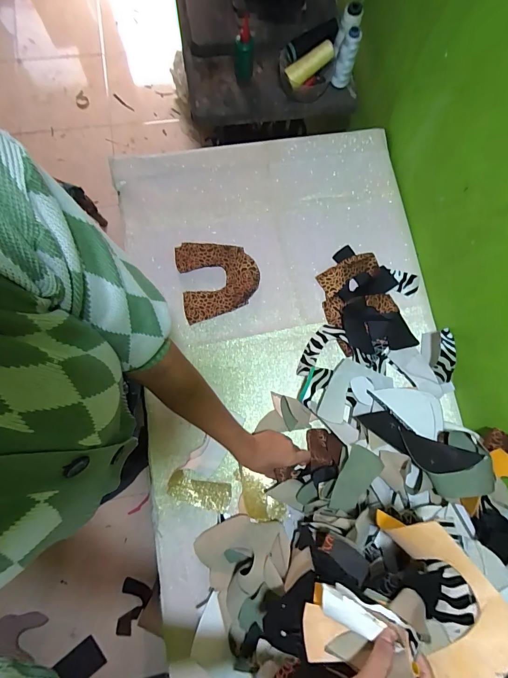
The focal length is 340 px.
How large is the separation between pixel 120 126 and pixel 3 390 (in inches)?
67.45

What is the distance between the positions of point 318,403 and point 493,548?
33.8 centimetres

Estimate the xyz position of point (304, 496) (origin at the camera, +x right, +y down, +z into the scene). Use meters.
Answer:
(0.088, 0.274, 0.598)

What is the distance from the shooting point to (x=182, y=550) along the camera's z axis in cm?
60.6

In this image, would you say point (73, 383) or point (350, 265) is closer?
point (73, 383)

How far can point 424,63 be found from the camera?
778 millimetres

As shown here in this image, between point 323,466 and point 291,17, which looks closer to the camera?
point 323,466

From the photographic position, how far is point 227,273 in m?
0.693

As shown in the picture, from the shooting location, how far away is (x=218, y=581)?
575 millimetres

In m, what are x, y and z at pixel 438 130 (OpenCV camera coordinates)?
(0.362, -0.410, 0.673)

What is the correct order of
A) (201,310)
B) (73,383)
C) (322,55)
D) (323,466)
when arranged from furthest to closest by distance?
1. (322,55)
2. (201,310)
3. (323,466)
4. (73,383)

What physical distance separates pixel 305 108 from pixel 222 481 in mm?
840

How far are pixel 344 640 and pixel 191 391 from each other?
324 millimetres

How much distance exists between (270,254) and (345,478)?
17.60 inches

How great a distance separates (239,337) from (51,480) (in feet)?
1.461

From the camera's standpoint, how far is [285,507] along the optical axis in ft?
2.036

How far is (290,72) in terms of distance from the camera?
0.734 metres

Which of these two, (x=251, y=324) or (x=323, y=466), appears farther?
(x=251, y=324)

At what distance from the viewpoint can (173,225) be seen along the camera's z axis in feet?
2.349

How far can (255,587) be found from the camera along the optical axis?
510 mm

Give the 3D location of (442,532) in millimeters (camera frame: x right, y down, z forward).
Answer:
(207, 213, 377)

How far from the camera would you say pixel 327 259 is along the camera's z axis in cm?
72.6

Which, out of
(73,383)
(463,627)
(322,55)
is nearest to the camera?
(73,383)
